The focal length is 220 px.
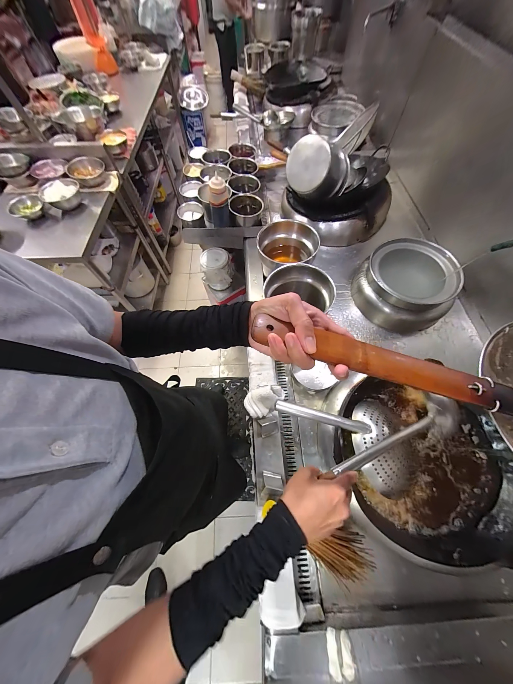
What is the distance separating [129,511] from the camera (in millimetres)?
222

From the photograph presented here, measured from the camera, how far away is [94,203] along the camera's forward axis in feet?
3.710

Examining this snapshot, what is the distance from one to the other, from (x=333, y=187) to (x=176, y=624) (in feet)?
4.171

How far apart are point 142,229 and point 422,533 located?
201.7cm

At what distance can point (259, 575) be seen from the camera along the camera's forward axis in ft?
0.889

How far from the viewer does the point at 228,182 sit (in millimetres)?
1068

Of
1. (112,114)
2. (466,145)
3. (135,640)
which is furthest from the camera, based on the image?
(112,114)

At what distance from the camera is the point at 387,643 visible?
1.597ft

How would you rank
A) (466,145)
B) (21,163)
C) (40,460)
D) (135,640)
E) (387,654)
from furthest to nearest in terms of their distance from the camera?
(21,163), (466,145), (387,654), (135,640), (40,460)

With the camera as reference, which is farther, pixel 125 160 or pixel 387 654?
pixel 125 160

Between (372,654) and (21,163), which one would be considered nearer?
(372,654)

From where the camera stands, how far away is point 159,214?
6.910 feet

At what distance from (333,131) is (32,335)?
178.6 cm

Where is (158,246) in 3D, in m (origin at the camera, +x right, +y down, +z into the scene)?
(-0.817, -0.796, 1.790)

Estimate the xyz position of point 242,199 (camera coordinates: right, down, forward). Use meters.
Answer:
(-0.065, -0.675, 1.024)

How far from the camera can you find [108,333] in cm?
33.0

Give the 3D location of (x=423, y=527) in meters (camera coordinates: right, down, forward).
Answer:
(0.392, 0.436, 0.506)

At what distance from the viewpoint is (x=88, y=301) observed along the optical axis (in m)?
0.307

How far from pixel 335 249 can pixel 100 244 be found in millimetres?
1389

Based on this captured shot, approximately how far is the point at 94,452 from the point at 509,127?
1.394 metres

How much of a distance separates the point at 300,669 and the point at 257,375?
678 mm

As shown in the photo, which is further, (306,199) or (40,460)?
(306,199)

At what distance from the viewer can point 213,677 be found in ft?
3.191
